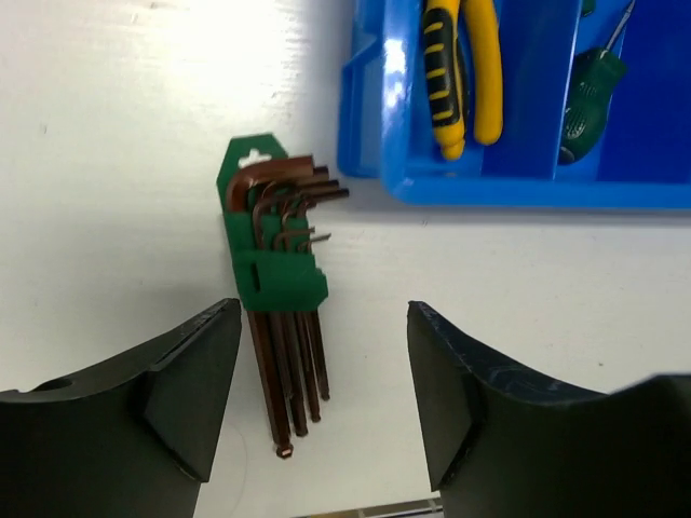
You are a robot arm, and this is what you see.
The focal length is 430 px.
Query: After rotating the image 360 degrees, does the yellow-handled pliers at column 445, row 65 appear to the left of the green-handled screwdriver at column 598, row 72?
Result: yes
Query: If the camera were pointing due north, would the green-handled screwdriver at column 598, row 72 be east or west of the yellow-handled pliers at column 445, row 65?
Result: east
